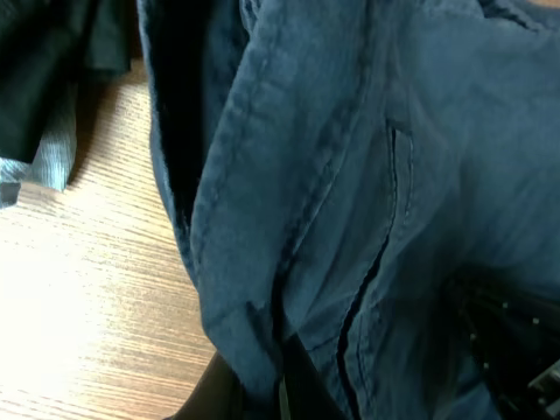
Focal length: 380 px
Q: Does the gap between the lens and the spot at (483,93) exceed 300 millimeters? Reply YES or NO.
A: NO
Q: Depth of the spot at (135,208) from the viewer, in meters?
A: 0.209 meters
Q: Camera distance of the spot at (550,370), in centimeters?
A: 18.2 centimeters
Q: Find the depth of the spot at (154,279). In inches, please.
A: 8.6 inches
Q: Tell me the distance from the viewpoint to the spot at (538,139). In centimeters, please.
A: 23.6 centimeters
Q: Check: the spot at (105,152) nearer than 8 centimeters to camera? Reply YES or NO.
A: NO
